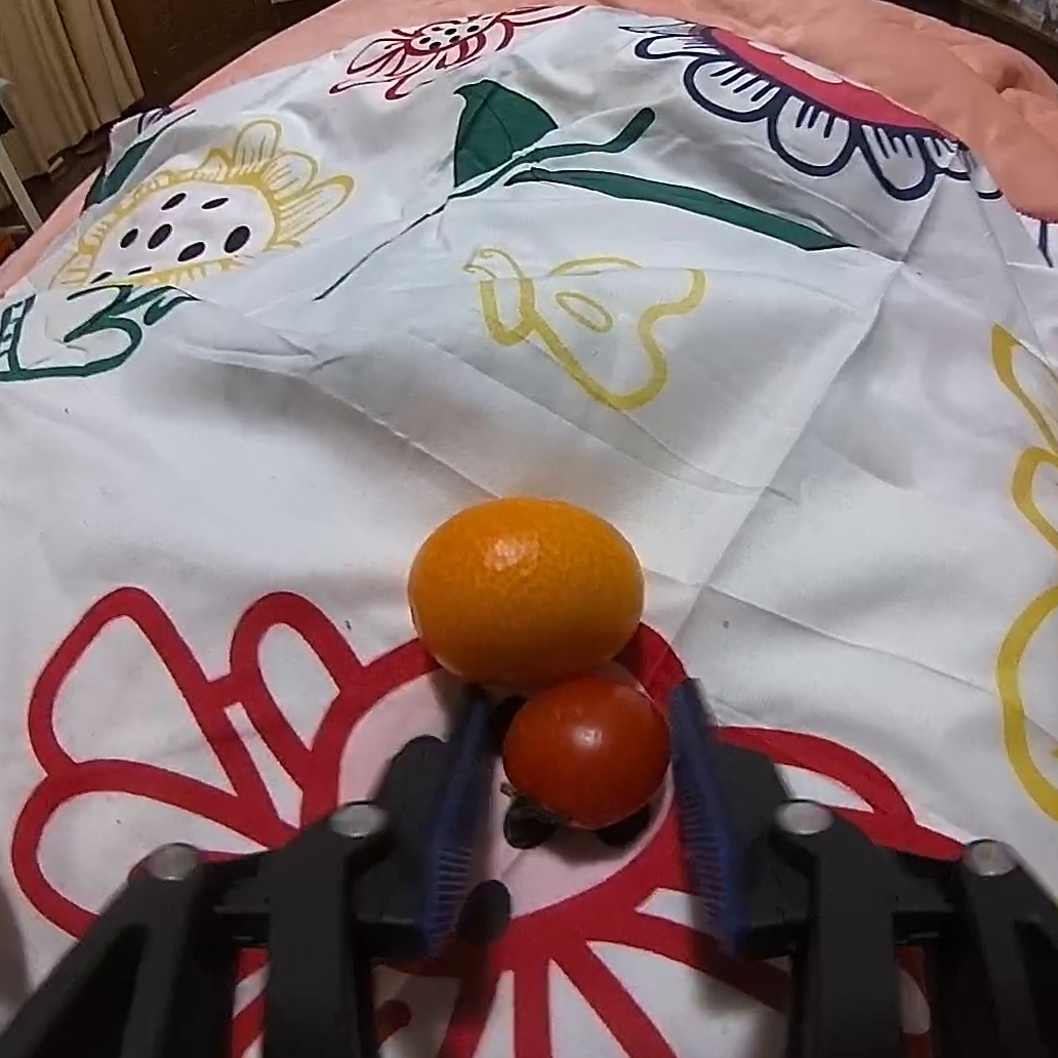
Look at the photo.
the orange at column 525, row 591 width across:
4 centimetres.
